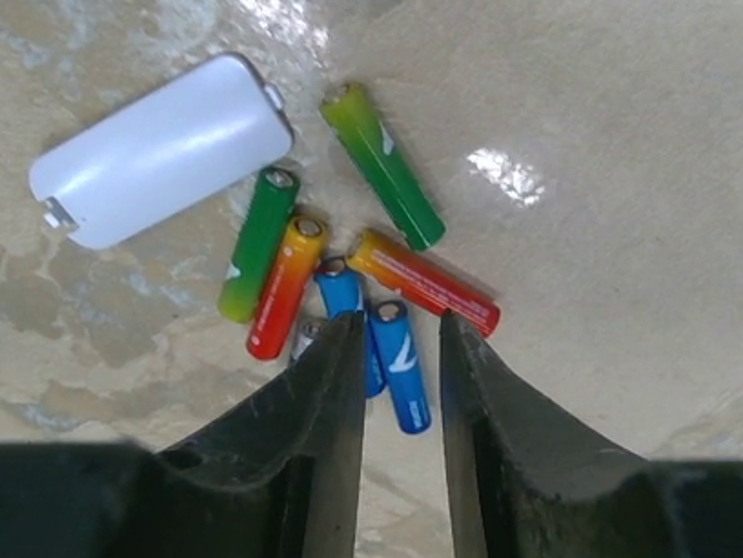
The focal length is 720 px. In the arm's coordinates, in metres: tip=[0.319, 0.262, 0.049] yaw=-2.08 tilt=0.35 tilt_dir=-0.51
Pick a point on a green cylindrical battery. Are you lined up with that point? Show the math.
Green cylindrical battery: at (350, 113)
Spot straight below the gripper: (402, 248)
Gap right in the picture ≈ -0.012 m
Gap up in the picture ≈ 0.036 m
Picture right, in the arm's axes = (cos(yaw), sin(yaw)) = (cos(-2.08), sin(-2.08)) = (-0.487, -0.873)
Picture up, in the arm's axes = (-sin(yaw), cos(yaw)) = (0.873, -0.487)
Move = gap right × picture right + gap up × picture up = -0.012 × (-0.487, -0.873) + 0.036 × (0.873, -0.487) = (0.037, -0.007) m
New position = tip + move = (0.319, 0.262) + (0.037, -0.007) = (0.356, 0.255) m
Length of the move = √(0.037² + (-0.007)²) = 0.038 m
Lined up (within 0.02 m)? 0.038 ≥ 0.02, so no
